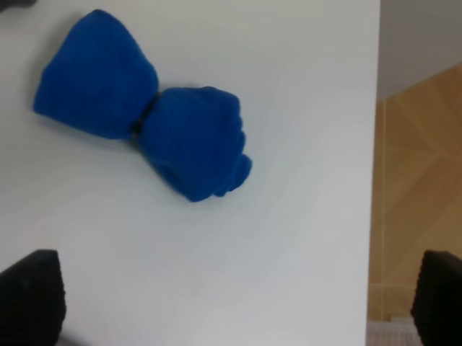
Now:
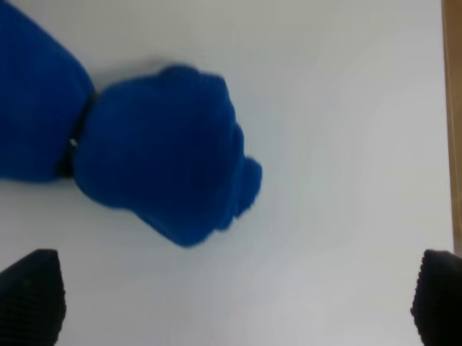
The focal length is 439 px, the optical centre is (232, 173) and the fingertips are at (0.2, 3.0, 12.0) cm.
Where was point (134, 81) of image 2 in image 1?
[186, 90]
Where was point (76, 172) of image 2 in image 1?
[143, 134]
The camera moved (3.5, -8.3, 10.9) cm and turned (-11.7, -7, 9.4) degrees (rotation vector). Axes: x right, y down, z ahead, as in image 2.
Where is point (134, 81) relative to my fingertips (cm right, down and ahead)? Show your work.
Match in image 1: (186, 90)
Lens distortion: small
Without the rotation = (186, 90) rotated by (11.7, 7, -9.4) degrees = (217, -2)
Parallax in x = 217 - 134 = 83 px
Pixels from centre = 217 - 232 = -15 px
Depth = (focal length * move right - pixels from centre * move ahead) / parallax = (439 * 3.5 - (-15) * 10.9) / 83 = (1536.5 - (-163.5)) / 83 = 1700 / 83 = 20.5 cm
Right of the camera = (x - centre x) * depth / focal length = (134 - 232) * 20.5 / 439 = -4.6 cm
Down from the camera = (y - centre y) * depth / focal length = (81 - 173) * 20.5 / 439 = -4.3 cm
From the fingertips = (right, down, depth) - fingertips = (-4.6, -4.3, 20.5) - (0.2, 3.0, 12.0) = (-4.8, -7.3, 8.5) cm
Would closing now pinch that exact spot? no
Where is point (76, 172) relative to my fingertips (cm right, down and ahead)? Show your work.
Match in image 1: (143, 134)
Lens distortion: small
Without the rotation = (143, 134) rotated by (11.7, 7, -9.4) degrees = (183, 54)
Parallax in y = 54 - 172 = -118 px
Pixels from centre = 54 - 173 = -119 px
Depth = (focal length * move down - pixels from centre * move ahead) / parallax = (439 * (-8.3) - (-119) * 10.9) / (-118) = (-3643.7 - (-1297.1)) / (-118) = -2346.6 / (-118) = 19.9 cm
Right of the camera = (x - centre x) * depth / focal length = (76 - 232) * 19.9 / 439 = -7.1 cm
Down from the camera = (y - centre y) * depth / focal length = (172 - 173) * 19.9 / 439 = 0.0 cm
From the fingertips = (right, down, depth) - fingertips = (-7.1, 0.0, 19.9) - (0.2, 3.0, 12.0) = (-7.3, -3.0, 7.9) cm
Would closing now pinch that exact spot? no
